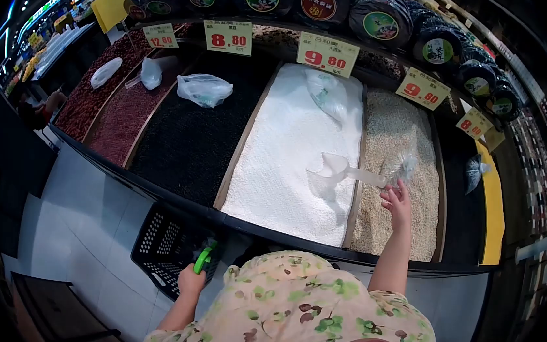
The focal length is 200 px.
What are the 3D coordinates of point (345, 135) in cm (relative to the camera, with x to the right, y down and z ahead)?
(25.1, -12.0, 65.5)

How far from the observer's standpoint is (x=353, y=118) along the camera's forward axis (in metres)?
0.676

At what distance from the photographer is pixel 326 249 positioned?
1.732 ft

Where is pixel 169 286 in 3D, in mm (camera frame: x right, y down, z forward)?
(-489, 549, 731)

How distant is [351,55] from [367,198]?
1.656 ft

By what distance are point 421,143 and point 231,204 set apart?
2.535 ft

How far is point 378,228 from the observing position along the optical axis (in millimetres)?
578

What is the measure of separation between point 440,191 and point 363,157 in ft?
1.331

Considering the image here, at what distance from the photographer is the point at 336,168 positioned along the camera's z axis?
0.622 meters

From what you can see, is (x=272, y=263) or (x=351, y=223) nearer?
(x=272, y=263)

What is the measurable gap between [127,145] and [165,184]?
275 millimetres

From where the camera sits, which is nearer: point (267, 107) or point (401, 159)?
point (401, 159)

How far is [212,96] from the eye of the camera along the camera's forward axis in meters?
0.647

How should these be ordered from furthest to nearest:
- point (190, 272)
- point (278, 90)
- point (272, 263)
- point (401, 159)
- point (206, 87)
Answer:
point (278, 90) → point (206, 87) → point (401, 159) → point (190, 272) → point (272, 263)

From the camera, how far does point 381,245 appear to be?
552 millimetres

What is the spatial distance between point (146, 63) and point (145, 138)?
0.453 meters

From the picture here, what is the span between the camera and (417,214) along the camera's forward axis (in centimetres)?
58.3

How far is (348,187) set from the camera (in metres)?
0.605

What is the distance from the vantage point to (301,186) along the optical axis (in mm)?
594

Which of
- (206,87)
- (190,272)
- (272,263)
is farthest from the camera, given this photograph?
(206,87)

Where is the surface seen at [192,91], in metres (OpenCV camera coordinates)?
(-0.303, -0.294, 0.659)

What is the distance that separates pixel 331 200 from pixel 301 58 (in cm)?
53.4

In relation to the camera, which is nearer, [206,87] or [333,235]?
[333,235]
